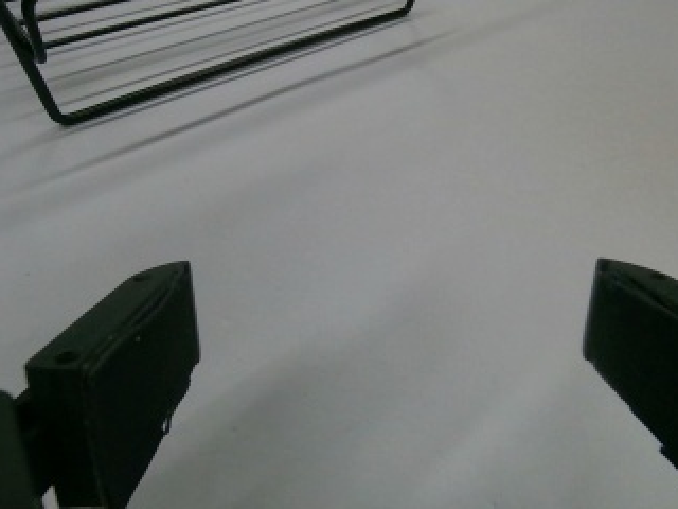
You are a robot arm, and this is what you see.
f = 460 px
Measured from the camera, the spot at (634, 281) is 0.081 metres away.
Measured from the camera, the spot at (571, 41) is 0.270 metres away.
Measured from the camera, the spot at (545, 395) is 0.137 metres away.
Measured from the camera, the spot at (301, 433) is 0.123 metres away.
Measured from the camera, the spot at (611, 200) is 0.192 metres away.
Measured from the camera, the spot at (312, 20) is 0.249 metres away.
